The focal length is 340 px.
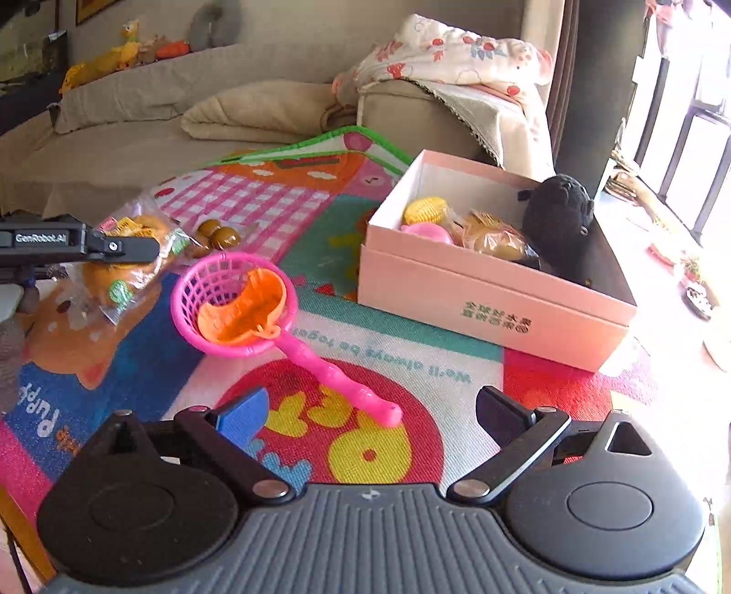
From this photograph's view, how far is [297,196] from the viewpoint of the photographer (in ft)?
1.25

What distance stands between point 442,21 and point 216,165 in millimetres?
1047

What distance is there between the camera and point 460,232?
28.5cm

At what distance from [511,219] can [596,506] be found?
359 mm

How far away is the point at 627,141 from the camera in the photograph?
2470 mm

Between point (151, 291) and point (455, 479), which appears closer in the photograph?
point (455, 479)

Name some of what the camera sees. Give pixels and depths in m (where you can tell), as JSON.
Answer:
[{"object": "beige sofa", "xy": [136, 136], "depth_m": 0.873}, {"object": "black plush", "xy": [557, 214], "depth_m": 0.277}, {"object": "pink box", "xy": [494, 292], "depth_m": 0.209}, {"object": "mat", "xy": [411, 365], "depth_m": 0.219}, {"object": "pink toy net", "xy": [228, 301]}]

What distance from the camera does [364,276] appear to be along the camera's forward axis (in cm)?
23.5

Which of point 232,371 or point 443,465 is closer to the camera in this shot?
point 443,465

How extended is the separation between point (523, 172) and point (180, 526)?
0.50m

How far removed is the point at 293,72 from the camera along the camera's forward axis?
3.062 ft

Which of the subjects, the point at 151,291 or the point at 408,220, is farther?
the point at 408,220

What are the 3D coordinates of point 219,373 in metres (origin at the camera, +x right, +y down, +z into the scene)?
(-0.096, 0.041, 0.200)

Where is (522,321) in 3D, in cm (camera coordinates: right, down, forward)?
(10.3, 0.9, 21.5)

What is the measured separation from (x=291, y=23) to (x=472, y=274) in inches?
55.60

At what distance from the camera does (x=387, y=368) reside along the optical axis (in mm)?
217

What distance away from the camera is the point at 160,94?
1064mm

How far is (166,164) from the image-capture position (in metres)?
0.66
